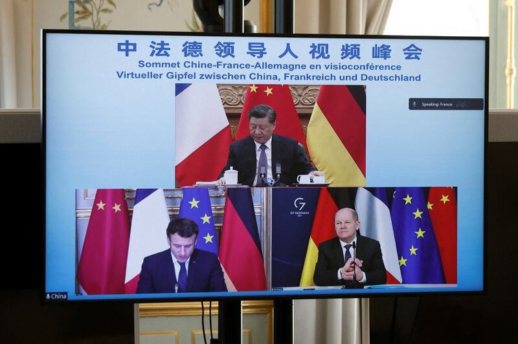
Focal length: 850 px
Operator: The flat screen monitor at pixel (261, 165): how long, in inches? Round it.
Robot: Maybe 56 in.
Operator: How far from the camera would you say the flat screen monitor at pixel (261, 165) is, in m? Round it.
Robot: I'd estimate 2.77 m.
